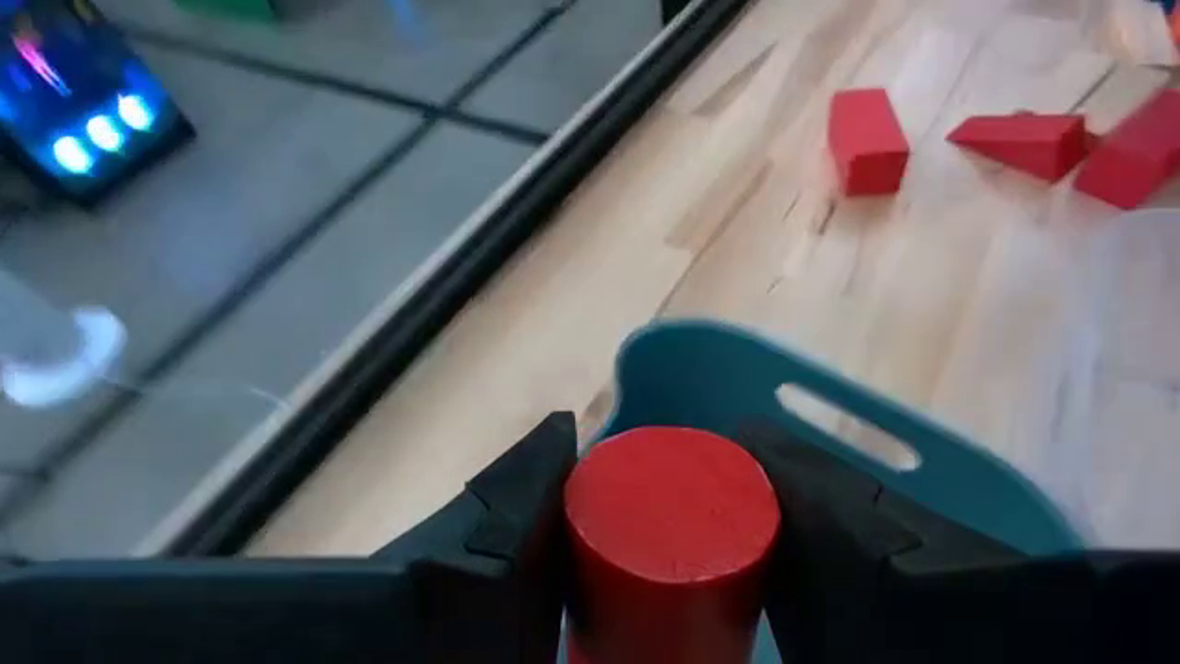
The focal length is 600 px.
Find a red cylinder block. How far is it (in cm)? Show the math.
Pixel: (668, 522)
Edges: (570, 545), (775, 545)
Size in pixels = 775 - 570 = 205 px
Actual size: about 2.6 cm
Depth = focal length * actual size / size in pixels = 600 * 2.6 / 205 = 7.6 cm
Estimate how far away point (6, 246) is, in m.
1.93
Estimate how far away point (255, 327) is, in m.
1.55
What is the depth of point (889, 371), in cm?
27.0
